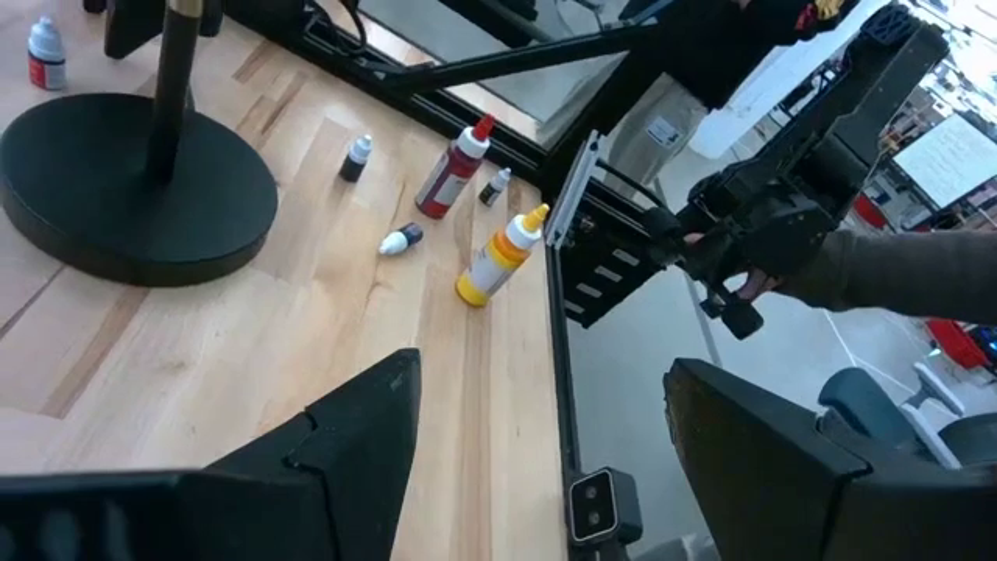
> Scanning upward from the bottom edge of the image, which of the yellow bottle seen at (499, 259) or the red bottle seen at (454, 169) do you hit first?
the yellow bottle
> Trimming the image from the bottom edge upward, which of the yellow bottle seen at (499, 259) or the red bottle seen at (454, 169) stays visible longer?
the red bottle
